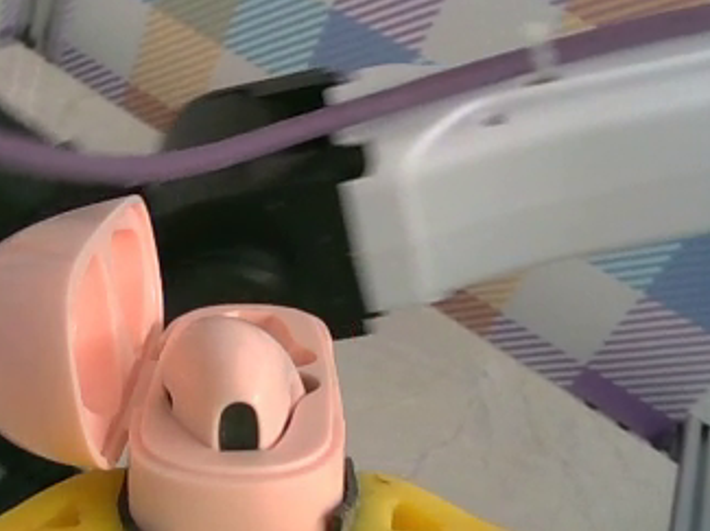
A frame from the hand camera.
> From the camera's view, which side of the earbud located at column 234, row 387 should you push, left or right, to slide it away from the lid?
left
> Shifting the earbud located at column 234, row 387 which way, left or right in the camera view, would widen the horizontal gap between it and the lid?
right
